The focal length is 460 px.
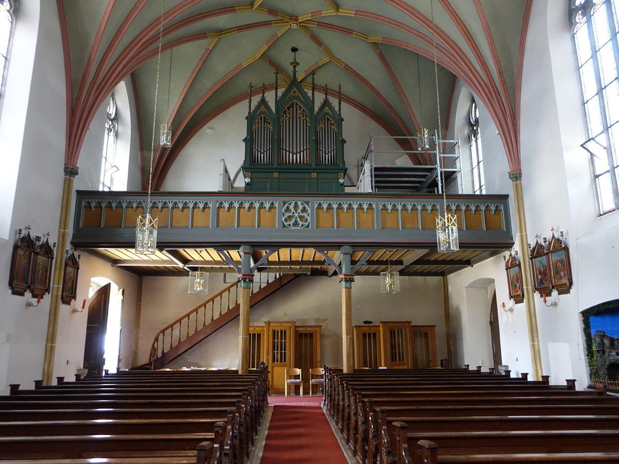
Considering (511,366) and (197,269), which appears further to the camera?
(197,269)

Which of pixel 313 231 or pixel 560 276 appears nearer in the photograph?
pixel 560 276

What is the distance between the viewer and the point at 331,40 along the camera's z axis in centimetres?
1761

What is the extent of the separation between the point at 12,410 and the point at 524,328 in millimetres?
11837

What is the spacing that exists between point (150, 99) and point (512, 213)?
43.3ft

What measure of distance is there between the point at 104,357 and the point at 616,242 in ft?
50.8

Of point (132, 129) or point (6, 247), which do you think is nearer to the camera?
point (6, 247)

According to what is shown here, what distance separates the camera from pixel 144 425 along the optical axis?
18.0ft

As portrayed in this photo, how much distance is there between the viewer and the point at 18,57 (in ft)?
35.7

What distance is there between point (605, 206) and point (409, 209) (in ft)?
15.9

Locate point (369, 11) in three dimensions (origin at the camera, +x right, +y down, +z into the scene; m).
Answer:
(1.92, -7.08, 14.88)

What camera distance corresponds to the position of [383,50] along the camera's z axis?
17.2 meters

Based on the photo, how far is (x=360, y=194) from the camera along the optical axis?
13.5 metres

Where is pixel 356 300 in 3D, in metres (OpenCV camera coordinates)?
(1.96, 2.87, 19.53)

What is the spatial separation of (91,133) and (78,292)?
476cm

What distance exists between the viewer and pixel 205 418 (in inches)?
230

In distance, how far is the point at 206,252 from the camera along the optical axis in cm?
1488

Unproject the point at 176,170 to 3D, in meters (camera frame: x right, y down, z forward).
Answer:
(-5.50, -2.55, 19.25)

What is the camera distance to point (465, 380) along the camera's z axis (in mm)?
10273

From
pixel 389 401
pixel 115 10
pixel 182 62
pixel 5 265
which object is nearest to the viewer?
pixel 389 401

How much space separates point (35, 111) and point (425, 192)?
41.8 ft

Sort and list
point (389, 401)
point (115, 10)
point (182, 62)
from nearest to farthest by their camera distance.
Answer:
point (389, 401) → point (115, 10) → point (182, 62)

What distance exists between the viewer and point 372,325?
62.2ft
